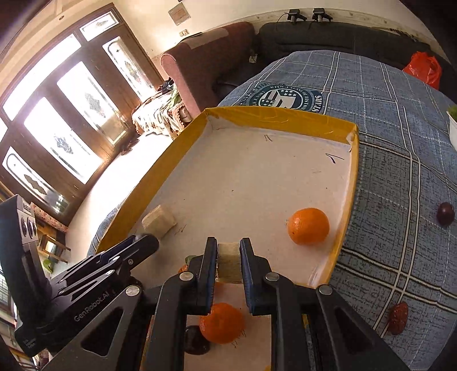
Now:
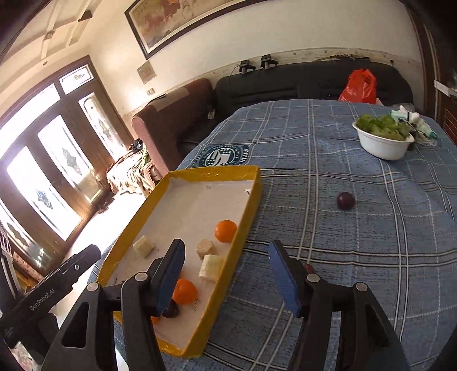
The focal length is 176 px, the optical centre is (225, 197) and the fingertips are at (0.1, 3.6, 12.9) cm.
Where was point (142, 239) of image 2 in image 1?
[157, 211]
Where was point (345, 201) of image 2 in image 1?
[446, 214]
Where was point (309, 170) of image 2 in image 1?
[409, 152]
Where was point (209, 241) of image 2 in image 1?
[273, 233]
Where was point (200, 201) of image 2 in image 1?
[254, 157]
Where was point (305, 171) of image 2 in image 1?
[404, 151]
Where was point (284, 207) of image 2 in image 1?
[385, 200]
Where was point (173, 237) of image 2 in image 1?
[211, 213]
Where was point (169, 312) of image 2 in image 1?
[195, 346]
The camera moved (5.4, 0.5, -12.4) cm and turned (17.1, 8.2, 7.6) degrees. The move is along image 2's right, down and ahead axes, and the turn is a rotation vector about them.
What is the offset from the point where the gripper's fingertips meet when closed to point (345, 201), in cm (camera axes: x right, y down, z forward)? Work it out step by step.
Match in image 1: (446, 214)
Lens distortion: too large to triangulate
Depth ~ 21.2 cm
Right of the camera ~ 17.4 cm
Down from the camera ~ 0.6 cm
From the fingertips = (right, down, depth) - fingertips = (17.4, 0.6, 21.2) - (0.1, 3.6, 12.9) = (17.3, -3.0, 8.3) cm
If I closed now, would that point be between the fingertips? no
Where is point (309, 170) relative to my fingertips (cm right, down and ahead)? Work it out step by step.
Match in image 1: (409, 152)
Lens distortion: too large to triangulate
Depth ~ 29.3 cm
Right of the camera ~ 15.2 cm
Down from the camera ~ -4.8 cm
From the fingertips = (right, down, depth) - fingertips = (15.2, -4.8, 29.3) - (0.1, 3.6, 12.9) = (15.1, -8.4, 16.4) cm
If I closed now, would that point be between the fingertips? no
